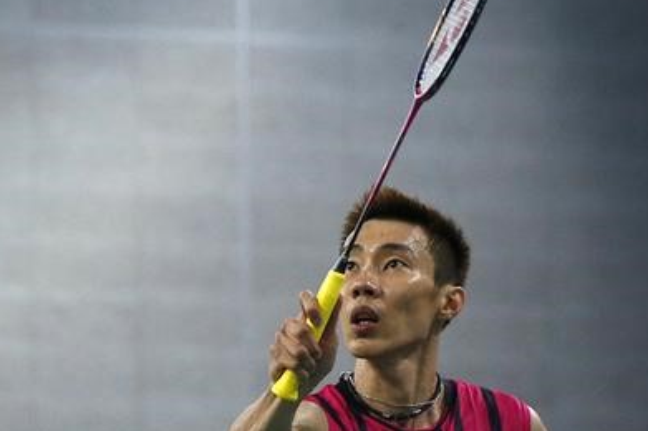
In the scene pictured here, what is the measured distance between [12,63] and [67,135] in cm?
30

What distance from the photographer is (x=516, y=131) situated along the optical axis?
1216 centimetres

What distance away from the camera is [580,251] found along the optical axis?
1214cm

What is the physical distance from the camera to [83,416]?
442 inches

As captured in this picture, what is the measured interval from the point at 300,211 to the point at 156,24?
2.61 feet

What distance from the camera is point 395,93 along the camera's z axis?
12.0 m

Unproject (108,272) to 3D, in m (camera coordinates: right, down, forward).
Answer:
(-0.70, 0.19, 11.38)

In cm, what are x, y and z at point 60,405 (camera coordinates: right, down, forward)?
(-85, 61, 1121)

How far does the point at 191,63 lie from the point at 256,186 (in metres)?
0.47

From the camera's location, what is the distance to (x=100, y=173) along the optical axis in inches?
452

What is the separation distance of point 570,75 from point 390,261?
5.31 meters

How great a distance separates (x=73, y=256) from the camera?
11359 millimetres

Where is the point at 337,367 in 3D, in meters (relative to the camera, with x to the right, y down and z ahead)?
(0.04, 0.51, 11.69)

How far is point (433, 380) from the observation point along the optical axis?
7.19 meters

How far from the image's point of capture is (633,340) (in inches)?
478

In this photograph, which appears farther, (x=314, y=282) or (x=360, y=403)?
(x=314, y=282)

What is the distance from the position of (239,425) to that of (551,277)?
20.0ft

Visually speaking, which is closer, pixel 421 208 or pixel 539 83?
pixel 421 208

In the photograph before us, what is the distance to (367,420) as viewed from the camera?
692cm

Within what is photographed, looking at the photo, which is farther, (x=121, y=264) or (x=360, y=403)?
(x=121, y=264)

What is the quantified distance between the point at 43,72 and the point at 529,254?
1.83 meters
